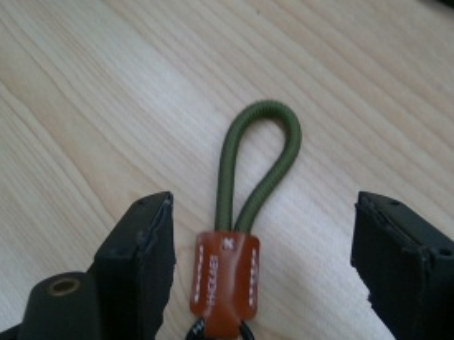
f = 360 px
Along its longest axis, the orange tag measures 1.6 in.
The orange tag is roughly 1.0 in across.
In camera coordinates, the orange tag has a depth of 5.4 in.
